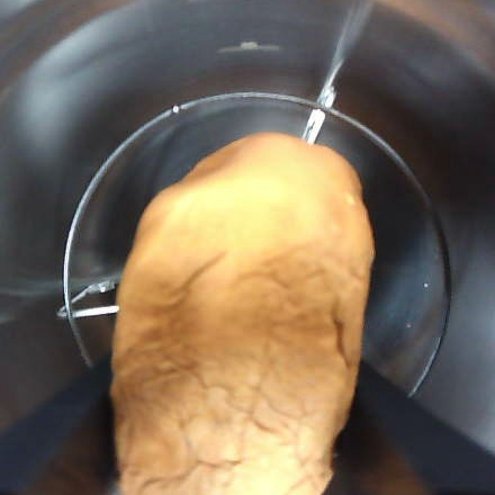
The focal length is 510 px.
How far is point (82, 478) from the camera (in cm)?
9.0
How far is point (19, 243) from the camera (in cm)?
15.1
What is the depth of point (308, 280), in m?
0.09
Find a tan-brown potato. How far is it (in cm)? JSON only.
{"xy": [244, 327], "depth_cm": 8.9}
